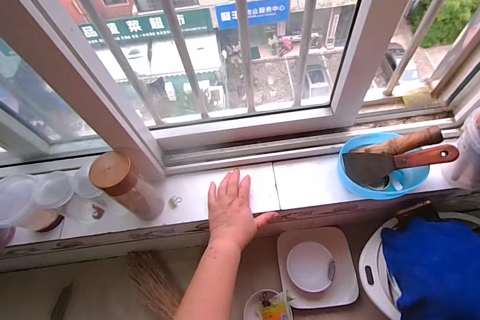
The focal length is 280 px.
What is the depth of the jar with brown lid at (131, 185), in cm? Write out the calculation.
Opposite edges: (95, 160), (163, 209)
Actual span ≈ 15.3 cm
Span in the image = √((163 − 95)² + (209 − 160)²) = 84 px
Depth = focal length × actual span / span in the image = 280 × 15.3 / 84 = 51.0 cm
